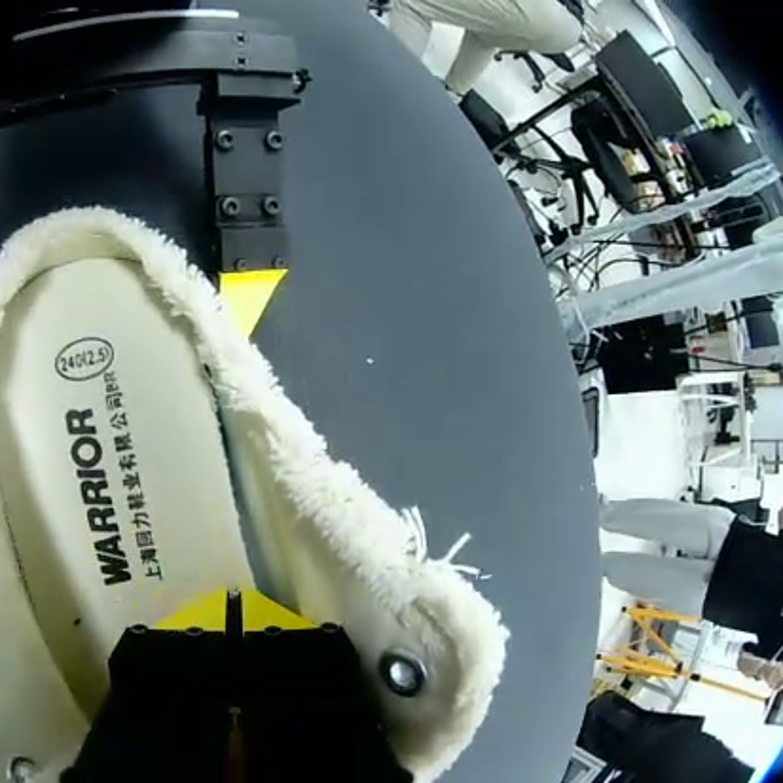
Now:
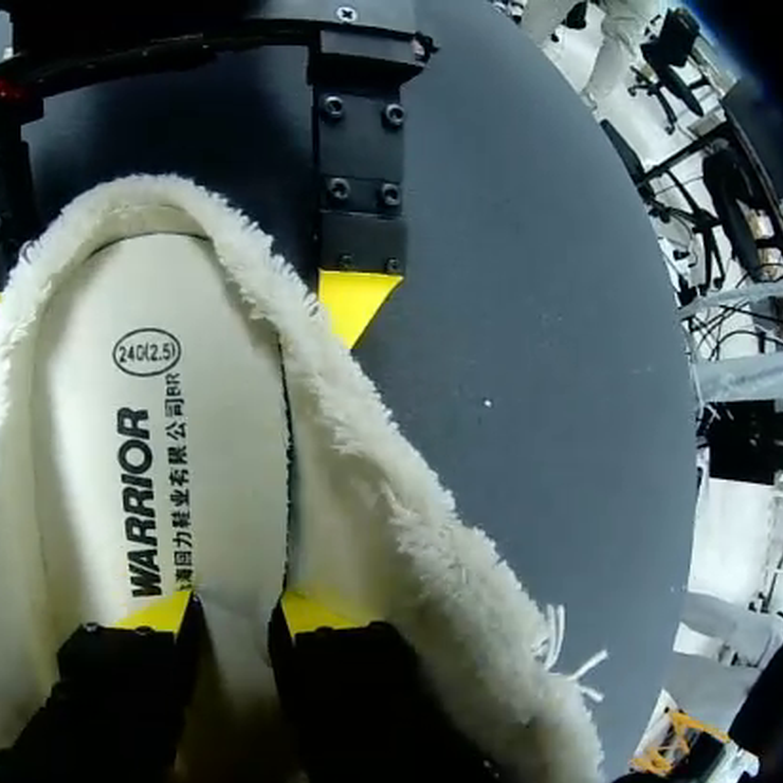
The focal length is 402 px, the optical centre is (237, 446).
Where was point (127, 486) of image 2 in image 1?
[84, 480]
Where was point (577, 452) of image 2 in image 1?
[459, 388]
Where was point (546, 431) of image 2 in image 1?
[428, 375]
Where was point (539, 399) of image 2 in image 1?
[416, 350]
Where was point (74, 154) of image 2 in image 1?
out of view
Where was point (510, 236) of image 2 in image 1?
[376, 219]
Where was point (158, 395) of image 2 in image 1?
[99, 393]
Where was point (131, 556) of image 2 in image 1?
[98, 546]
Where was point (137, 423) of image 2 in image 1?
[84, 422]
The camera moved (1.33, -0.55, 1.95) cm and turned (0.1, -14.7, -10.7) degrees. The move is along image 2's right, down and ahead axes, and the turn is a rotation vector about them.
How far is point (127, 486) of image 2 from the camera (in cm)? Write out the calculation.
Same point in image 1: (84, 480)
Lens distortion: small
Corrected for the turn = (84, 480) rotated by (-0.1, 14.7, 10.7) degrees = (190, 461)
Disparity in x = 190 - 127 = 63 px
Pixels from centre = 190 - 237 = -47 px
Depth = (focal length · move right - pixels from centre · move ahead) / disparity = (402 · 1.33 - (-47) · 1.95) / 63 = (534.66 - (-91.65)) / 63 = 626.31 / 63 = 9.9 cm
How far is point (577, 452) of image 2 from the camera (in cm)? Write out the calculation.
Same point in image 1: (459, 388)
Lens distortion: too large to triangulate
Estimated depth ≈ 11.1 cm
